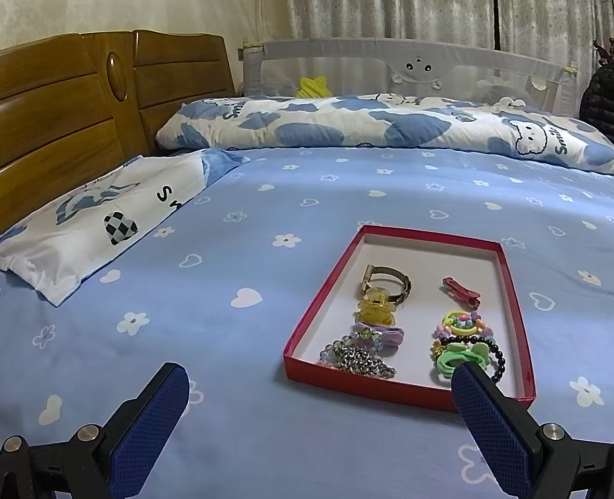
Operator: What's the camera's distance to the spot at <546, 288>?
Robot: Around 13.5 inches.
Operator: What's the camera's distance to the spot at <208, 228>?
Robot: Around 22.2 inches.
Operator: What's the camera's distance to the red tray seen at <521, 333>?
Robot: Around 10.0 inches.
